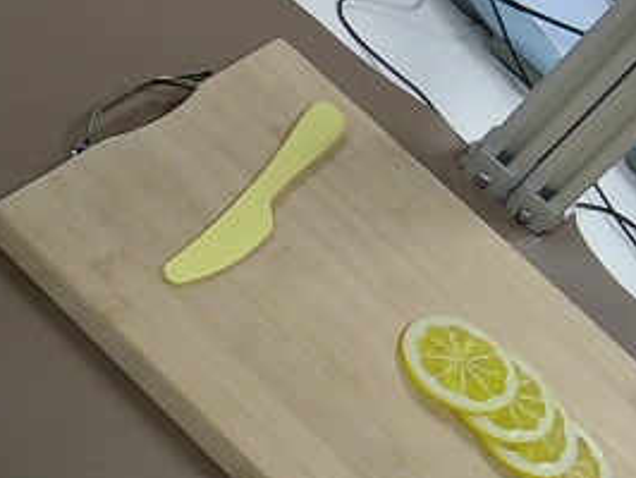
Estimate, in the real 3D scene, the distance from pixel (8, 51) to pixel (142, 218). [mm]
123 millimetres
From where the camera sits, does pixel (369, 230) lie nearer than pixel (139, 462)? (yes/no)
no
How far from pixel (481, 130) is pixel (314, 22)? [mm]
260 millimetres
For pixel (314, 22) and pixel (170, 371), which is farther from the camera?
pixel (314, 22)
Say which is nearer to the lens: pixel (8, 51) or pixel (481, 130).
pixel (8, 51)
